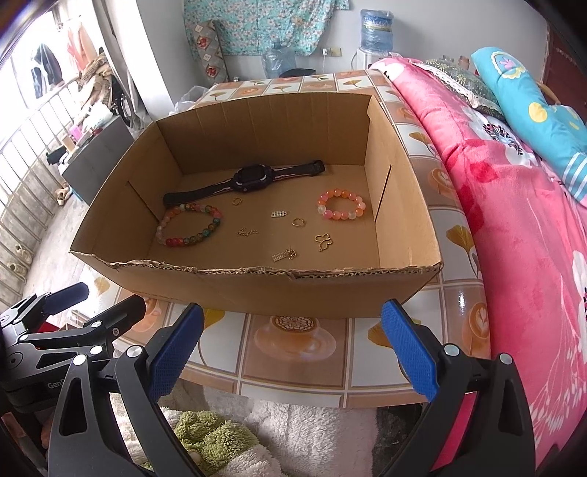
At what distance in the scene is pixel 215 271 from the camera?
0.12 metres

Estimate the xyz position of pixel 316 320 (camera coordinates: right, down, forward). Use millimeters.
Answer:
(23, 74, 203)

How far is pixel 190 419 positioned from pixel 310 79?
0.80 m

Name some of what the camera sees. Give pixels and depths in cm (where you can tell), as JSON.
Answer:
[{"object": "box", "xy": [256, 289], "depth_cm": 13.6}, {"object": "small gold rings", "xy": [298, 222]}, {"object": "desk", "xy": [293, 367], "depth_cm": 18.1}]

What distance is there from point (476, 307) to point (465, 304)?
0.051 ft

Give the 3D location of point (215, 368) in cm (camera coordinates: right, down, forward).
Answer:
(-7.4, 12.3, 18.5)

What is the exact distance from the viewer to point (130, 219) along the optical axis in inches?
8.97

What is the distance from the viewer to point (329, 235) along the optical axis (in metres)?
0.25

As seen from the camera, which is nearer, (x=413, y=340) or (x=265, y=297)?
(x=413, y=340)

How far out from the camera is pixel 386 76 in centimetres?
51.0

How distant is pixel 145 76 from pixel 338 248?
1.90m

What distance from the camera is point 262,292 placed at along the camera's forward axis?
142 mm

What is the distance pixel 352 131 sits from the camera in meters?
0.26

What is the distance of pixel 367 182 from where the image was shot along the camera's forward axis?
285mm

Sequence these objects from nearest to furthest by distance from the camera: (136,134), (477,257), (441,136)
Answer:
(477,257)
(441,136)
(136,134)

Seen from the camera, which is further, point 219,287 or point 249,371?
point 249,371

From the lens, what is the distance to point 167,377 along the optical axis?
6.4 centimetres

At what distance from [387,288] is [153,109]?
2.04 metres
